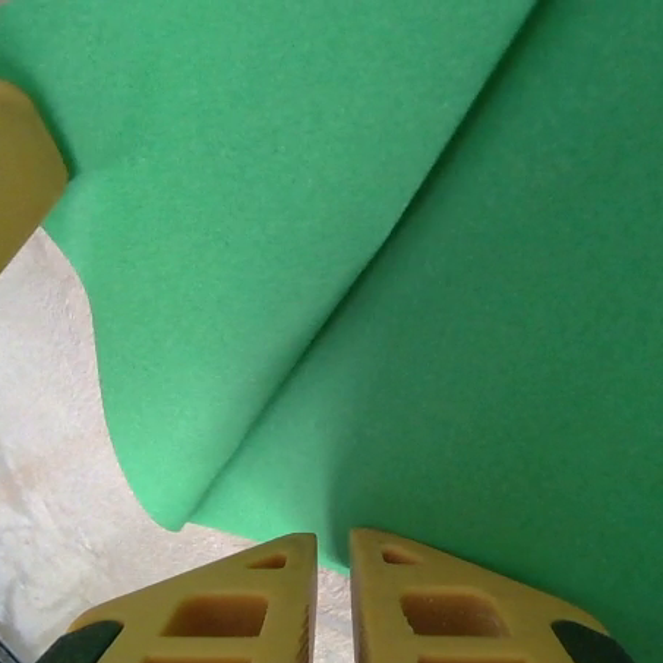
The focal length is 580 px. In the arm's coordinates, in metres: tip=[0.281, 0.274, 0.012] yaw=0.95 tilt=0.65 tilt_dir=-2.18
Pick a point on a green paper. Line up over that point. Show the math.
Green paper: at (248, 145)
Going straight down, the gripper lands at: (342, 551)
Error right in the picture ≈ -0.012 m
Error up in the picture ≈ 0.063 m
Picture right, in the arm's axes = (cos(yaw), sin(yaw)) = (cos(0.95), sin(0.95)) = (0.582, 0.813)
Picture up, in the arm's axes = (-sin(yaw), cos(yaw)) = (-0.813, 0.582)
Move = error right × picture right + error up × picture up = -0.012 × (0.582, 0.813) + 0.063 × (-0.813, 0.582) = (-0.058, 0.027) m
Goal = tip + move = (0.281, 0.274) + (-0.058, 0.027) = (0.223, 0.301) m
Distance to move = √((-0.058)² + 0.027²) = 0.064 m
Already lined up (within 0.02 m)? 0.064 ≥ 0.02, so no
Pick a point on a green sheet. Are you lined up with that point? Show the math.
Green sheet: at (551, 391)
Going straight down, the gripper lands at: (342, 551)
Error right in the picture ≈ 0.027 m
Error up in the picture ≈ 0.040 m
Picture right, in the arm's axes = (cos(yaw), sin(yaw)) = (cos(0.95), sin(0.95)) = (0.582, 0.813)
Picture up, in the arm's axes = (-sin(yaw), cos(yaw)) = (-0.813, 0.582)
Move = error right × picture right + error up × picture up = 0.027 × (0.582, 0.813) + 0.040 × (-0.813, 0.582) = (-0.017, 0.045) m
Goal = tip + move = (0.281, 0.274) + (-0.017, 0.045) = (0.264, 0.319) m
Distance to move = √((-0.017)² + 0.045²) = 0.048 m
Lined up (within 0.02 m)? 0.048 ≥ 0.02, so no
